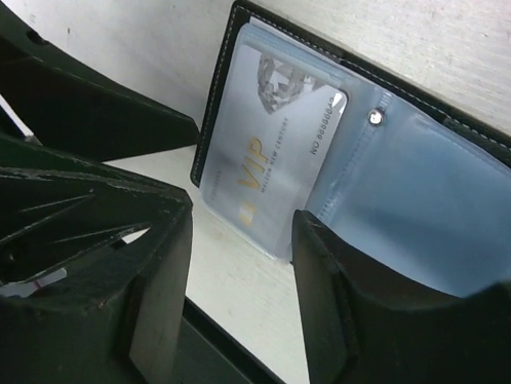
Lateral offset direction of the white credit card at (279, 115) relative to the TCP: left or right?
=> right
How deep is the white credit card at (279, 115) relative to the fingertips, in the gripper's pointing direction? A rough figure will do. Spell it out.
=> five centimetres
